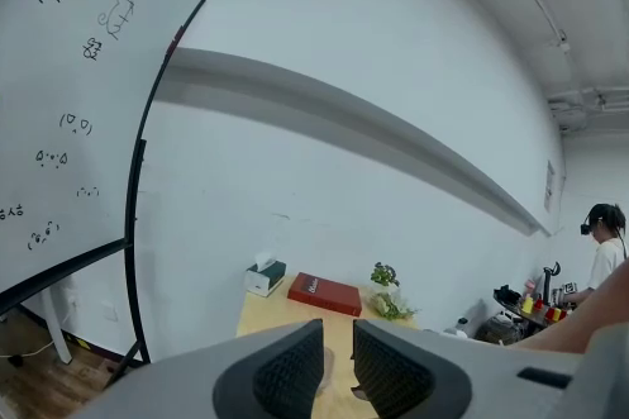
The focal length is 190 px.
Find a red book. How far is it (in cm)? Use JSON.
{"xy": [313, 291], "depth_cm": 62.5}
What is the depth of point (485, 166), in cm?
87.5
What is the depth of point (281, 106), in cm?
65.2
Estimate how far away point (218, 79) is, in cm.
55.0
